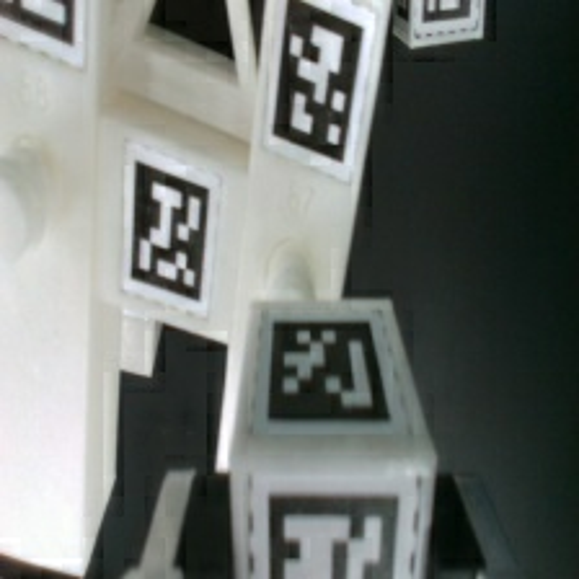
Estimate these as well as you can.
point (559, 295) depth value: 0.23 metres
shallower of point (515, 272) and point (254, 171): point (254, 171)
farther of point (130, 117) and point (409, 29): point (409, 29)
